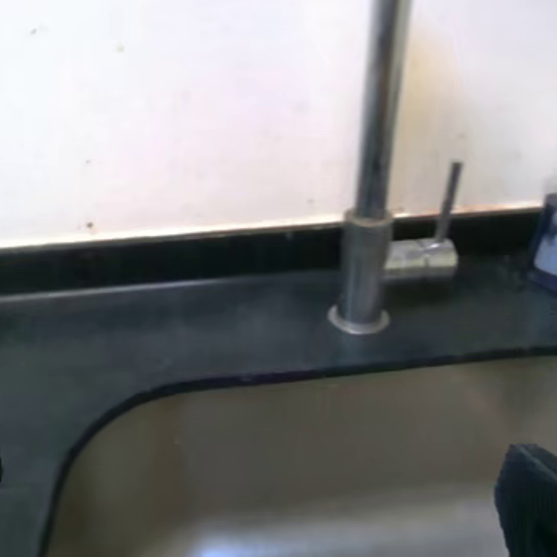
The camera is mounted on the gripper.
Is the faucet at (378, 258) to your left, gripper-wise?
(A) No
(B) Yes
A

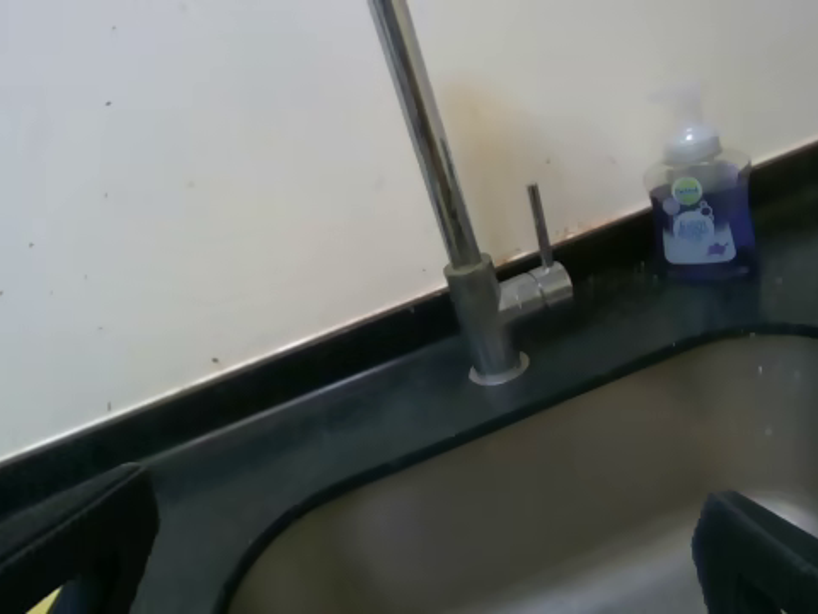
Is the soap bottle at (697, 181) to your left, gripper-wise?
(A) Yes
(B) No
B

